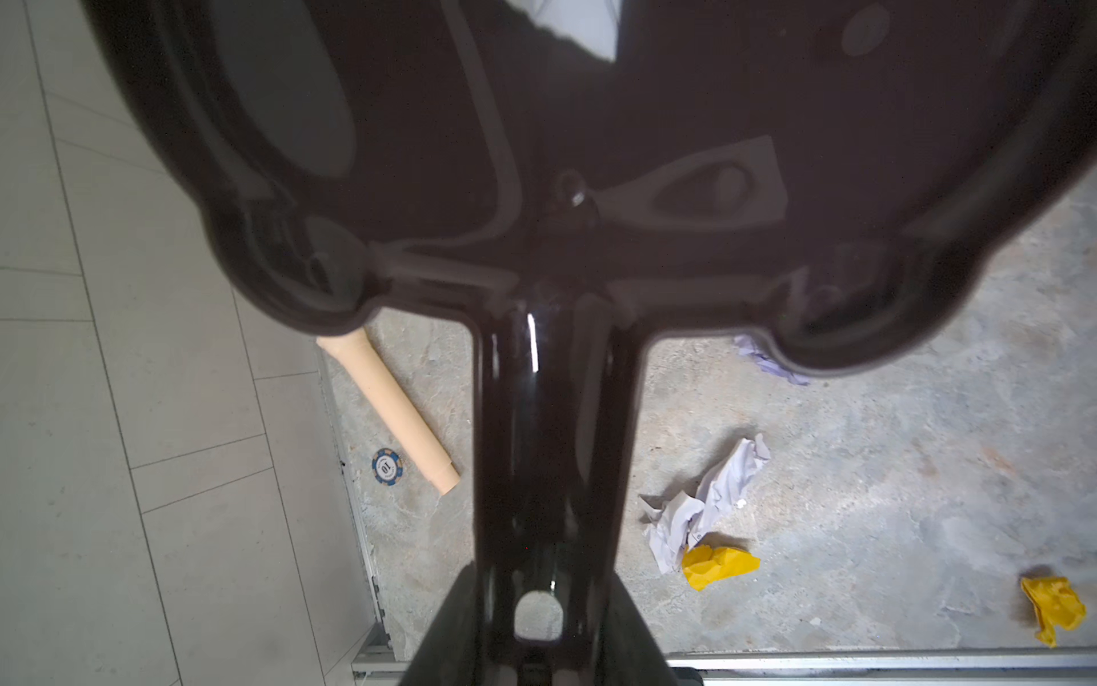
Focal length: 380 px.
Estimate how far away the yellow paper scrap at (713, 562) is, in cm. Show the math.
Real size ≈ 5.4 cm
Edge pixels: (684, 573), (744, 551)
Size in pixels = √((744 - 684)² + (573 - 551)²) = 64 px
Distance = focal length × real size / size in pixels = 380 × 5.4 / 64 = 32.1 cm
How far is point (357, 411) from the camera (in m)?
0.453
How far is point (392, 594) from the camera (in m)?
0.458
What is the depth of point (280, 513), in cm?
43.8
